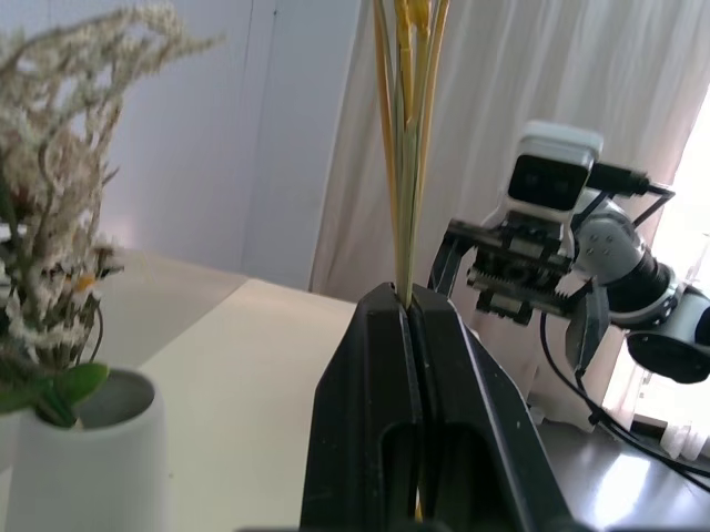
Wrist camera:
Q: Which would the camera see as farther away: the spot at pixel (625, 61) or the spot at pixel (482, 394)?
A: The spot at pixel (625, 61).
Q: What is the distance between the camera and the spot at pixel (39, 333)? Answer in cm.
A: 16.3 centimetres.
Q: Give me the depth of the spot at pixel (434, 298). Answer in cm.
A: 8.0 centimetres.
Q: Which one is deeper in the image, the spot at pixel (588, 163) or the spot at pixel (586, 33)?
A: The spot at pixel (586, 33).
